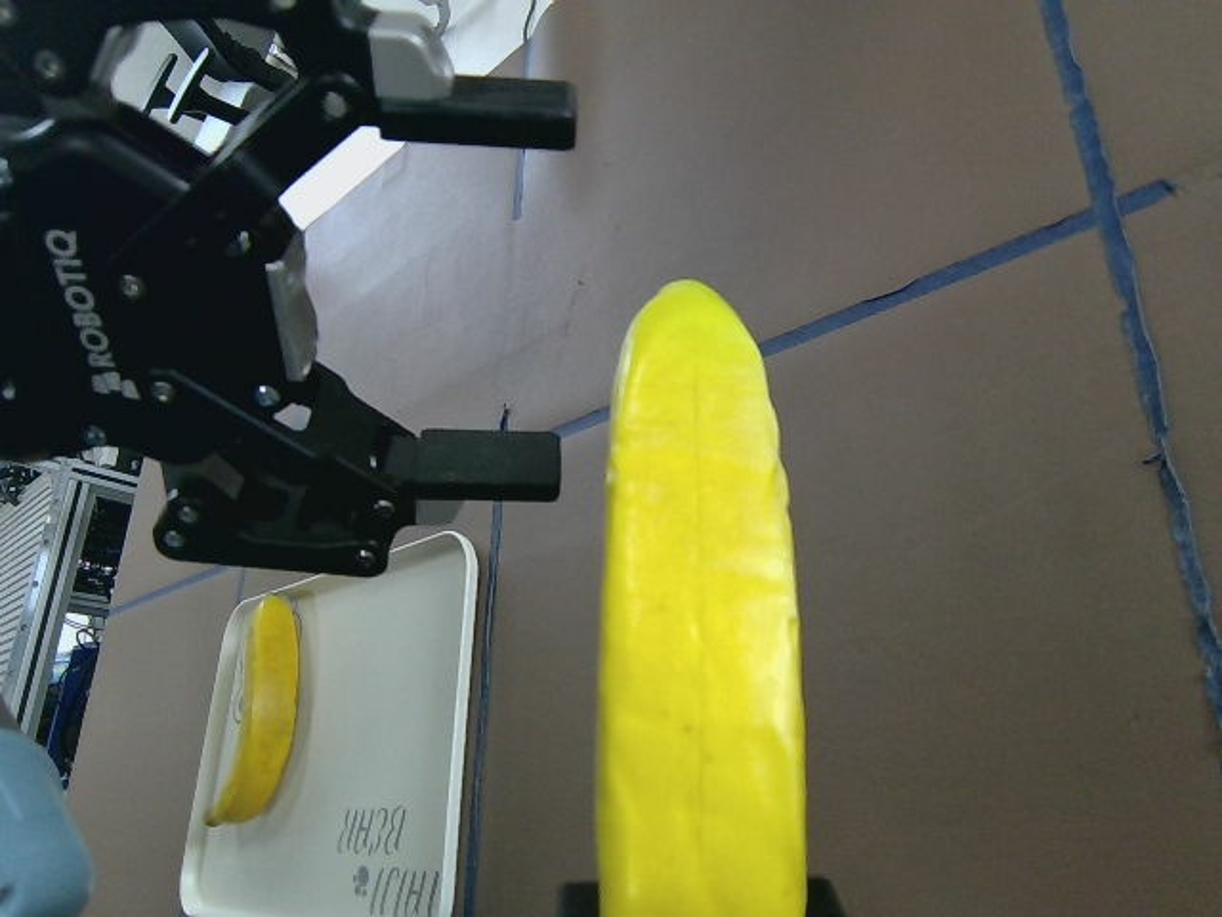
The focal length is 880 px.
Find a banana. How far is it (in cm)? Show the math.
Position in the image: (270, 654)
Edges: (240, 823), (287, 602)
Apparent size = sqrt((287 - 240)**2 + (823 - 602)**2) = 226 px
Actual size ~ 17.7 cm
Distance = focal length * actual size / apparent size = 880 * 17.7 / 226 = 68.9 cm
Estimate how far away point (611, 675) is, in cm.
11.6
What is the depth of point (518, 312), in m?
0.67
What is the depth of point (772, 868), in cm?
10.7
